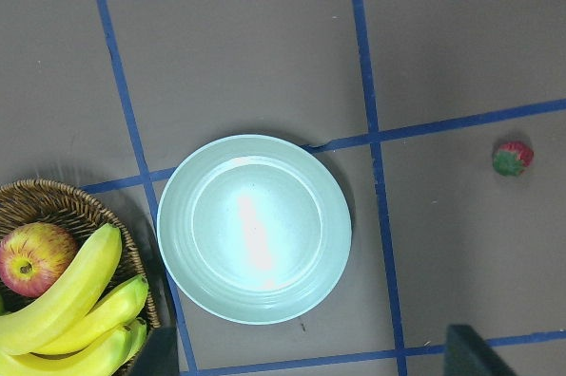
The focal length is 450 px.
Before grasping the strawberry, what lateral and vertical alignment move is needed? Report lengths in millimetres. Reply in plain English.
I'd say 194 millimeters to the right and 51 millimeters up.

Does reaching the pale mint plate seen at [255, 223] mean moving the hand left or right? Reply in plain English.
Looks like left.

How far forward is the pale mint plate, measured from the fingertips along where the gripper points? Report lengths in millimetres. Reply in plain English.
I'd say 301 millimeters.

If the gripper moves 100 millimeters in the direction it points, is it still short of the strawberry, or not? Yes or no?
Yes.

